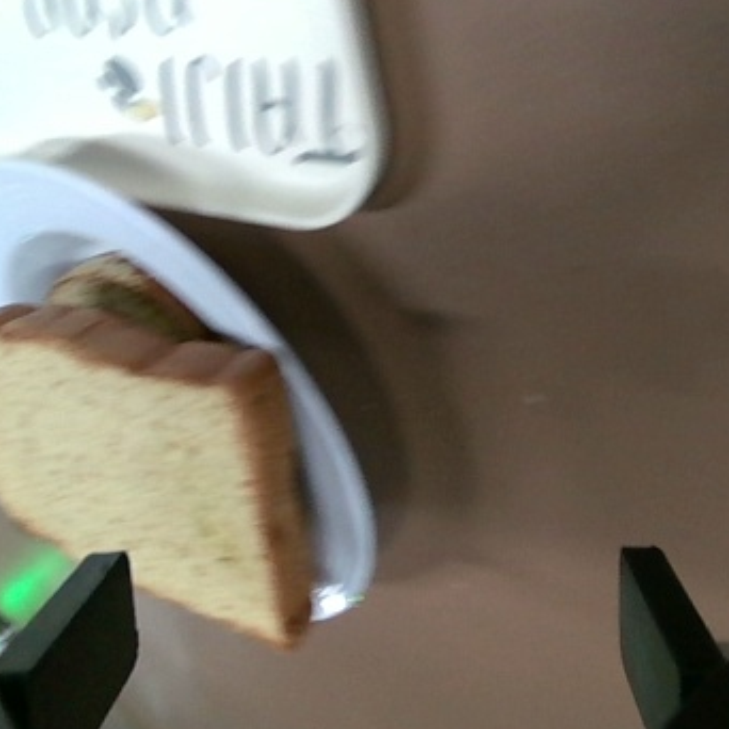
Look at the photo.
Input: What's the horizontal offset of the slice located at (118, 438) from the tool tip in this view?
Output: Left 9.4 cm
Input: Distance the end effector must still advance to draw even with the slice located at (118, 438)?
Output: 11.2 cm
